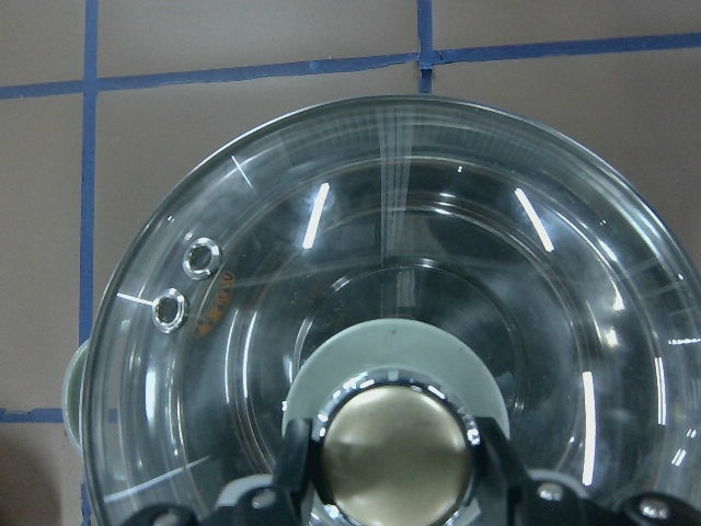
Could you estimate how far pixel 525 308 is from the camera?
0.255 m

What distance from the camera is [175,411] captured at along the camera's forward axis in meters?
0.224

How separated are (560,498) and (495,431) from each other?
0.118 ft

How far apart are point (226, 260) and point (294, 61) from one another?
0.186m

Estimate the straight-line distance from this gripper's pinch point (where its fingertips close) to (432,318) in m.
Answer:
0.125

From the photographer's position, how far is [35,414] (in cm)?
35.8

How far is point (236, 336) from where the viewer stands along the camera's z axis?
10.01 inches

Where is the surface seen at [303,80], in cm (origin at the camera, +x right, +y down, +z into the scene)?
(-3.4, -12.7, 35.4)

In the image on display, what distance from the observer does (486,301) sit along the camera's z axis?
26.6cm

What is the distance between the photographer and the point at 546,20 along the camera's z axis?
0.338 m

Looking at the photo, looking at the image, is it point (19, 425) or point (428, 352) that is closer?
point (428, 352)

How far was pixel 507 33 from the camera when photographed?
0.340 metres

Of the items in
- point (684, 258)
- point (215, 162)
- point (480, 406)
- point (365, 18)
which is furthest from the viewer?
point (365, 18)

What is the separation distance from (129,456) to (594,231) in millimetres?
207

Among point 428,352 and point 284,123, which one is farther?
point 284,123

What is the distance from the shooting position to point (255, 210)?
0.230 m

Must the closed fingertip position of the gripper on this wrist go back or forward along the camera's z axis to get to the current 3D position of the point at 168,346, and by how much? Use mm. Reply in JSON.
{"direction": "forward", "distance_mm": 62}

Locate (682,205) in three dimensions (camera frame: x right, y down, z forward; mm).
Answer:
(208, -36, 320)

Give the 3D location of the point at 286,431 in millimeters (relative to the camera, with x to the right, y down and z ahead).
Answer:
(-20, 52, 157)

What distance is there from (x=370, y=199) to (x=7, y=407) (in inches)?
12.12

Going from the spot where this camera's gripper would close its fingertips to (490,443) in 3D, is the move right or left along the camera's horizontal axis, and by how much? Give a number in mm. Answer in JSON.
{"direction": "right", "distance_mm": 25}

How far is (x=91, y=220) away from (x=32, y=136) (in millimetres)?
81

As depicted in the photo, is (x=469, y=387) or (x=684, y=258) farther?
(x=684, y=258)

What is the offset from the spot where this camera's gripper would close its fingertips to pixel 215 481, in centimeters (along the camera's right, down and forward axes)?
(-7.4, 4.1, 7.1)

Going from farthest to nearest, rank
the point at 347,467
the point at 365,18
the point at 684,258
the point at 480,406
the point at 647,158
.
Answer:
the point at 365,18
the point at 647,158
the point at 684,258
the point at 480,406
the point at 347,467

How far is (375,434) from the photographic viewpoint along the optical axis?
13.4cm

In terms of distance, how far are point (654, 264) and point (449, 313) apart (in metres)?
0.109
